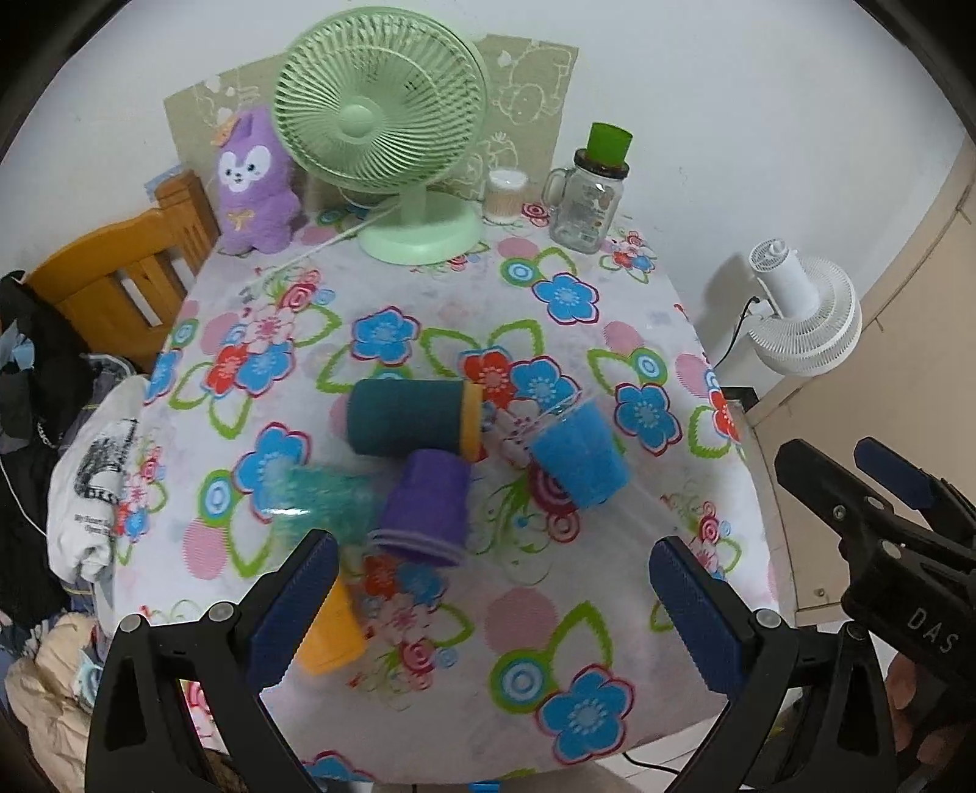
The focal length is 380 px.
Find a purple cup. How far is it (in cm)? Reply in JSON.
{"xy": [425, 524], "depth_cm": 23.0}
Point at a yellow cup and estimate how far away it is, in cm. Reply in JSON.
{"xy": [333, 642], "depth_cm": 20.9}
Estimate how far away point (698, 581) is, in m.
0.08
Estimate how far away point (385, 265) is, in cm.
43.5
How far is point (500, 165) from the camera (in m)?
0.48
